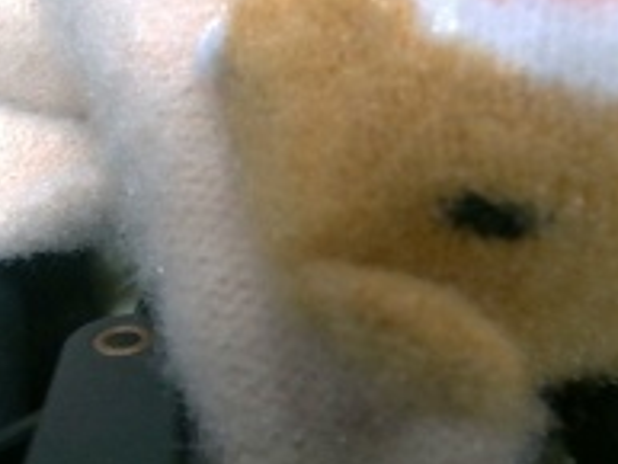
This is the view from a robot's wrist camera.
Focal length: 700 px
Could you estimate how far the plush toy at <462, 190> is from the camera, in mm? ~59 millimetres.
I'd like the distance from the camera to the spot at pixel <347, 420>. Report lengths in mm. ~66 millimetres.
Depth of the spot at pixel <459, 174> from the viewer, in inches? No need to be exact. ~2 inches.
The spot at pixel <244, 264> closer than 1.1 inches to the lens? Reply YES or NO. NO.
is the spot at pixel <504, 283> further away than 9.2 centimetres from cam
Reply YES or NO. NO.
